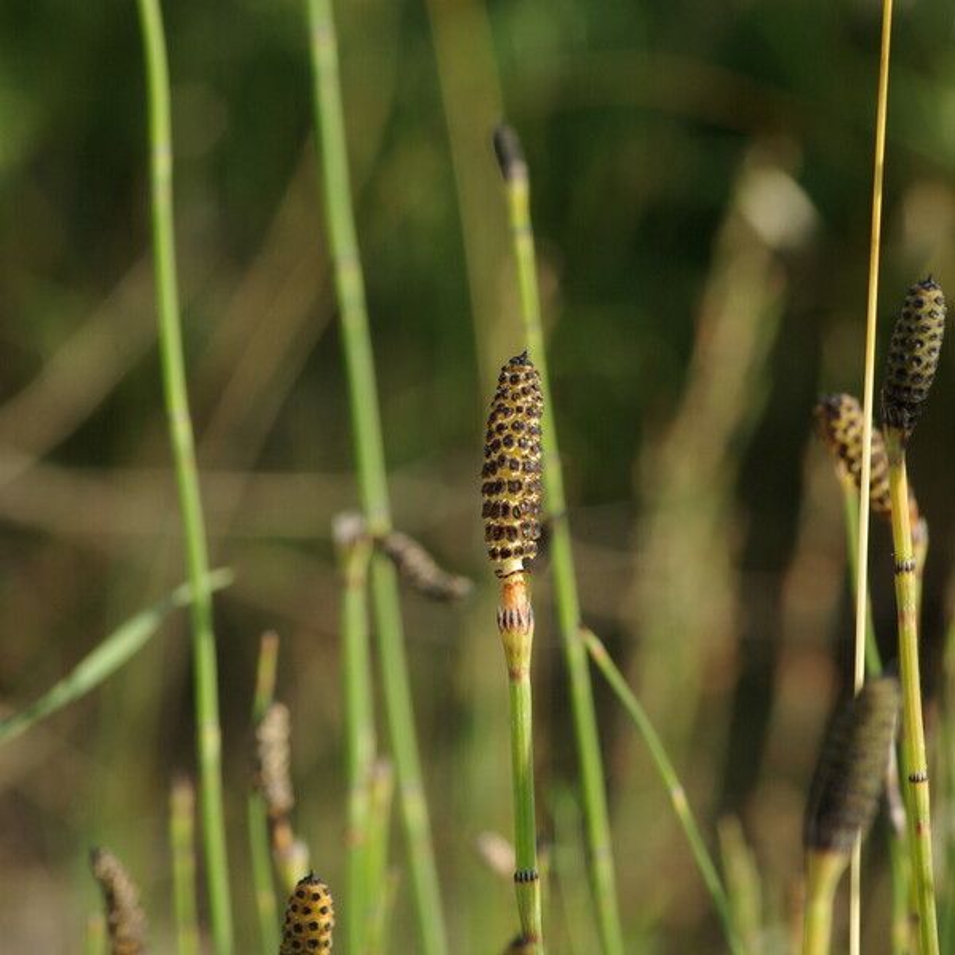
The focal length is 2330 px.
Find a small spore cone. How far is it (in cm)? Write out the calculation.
Pixel: (513, 467)
Edge pixels: (508, 572), (518, 355)
Apparent size = sqrt((518 - 508)^2 + (572 - 355)^2) = 217 px
True size ≈ 2.0 cm
Distance = focal length * true size / apparent size = 2330 * 2.0 / 217 = 21.5 cm
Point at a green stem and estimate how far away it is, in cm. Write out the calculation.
Pixel: (526, 810)
Edge pixels: (519, 677), (538, 954)
Apparent size = sqrt((538 - 519)^2 + (954 - 677)^2) = 278 px
True size ≈ 2.7 cm
Distance = focal length * true size / apparent size = 2330 * 2.7 / 278 = 22.6 cm
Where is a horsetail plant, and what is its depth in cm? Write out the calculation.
Pixel: (901, 428)
Edge pixels: (911, 290), (930, 954)
Apparent size = sqrt((930 - 911)^2 + (954 - 290)^2) = 664 px
True size ≈ 6.7 cm
Distance = focal length * true size / apparent size = 2330 * 6.7 / 664 = 23.5 cm
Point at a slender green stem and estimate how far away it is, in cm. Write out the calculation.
Pixel: (874, 670)
Edge pixels: (849, 479), (903, 951)
Apparent size = sqrt((903 - 849)^2 + (951 - 479)^2) = 475 px
True size ≈ 6.2 cm
Distance = focal length * true size / apparent size = 2330 * 6.2 / 475 = 30.4 cm
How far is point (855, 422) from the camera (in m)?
0.256
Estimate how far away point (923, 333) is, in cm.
23.1
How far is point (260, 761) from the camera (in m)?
0.283
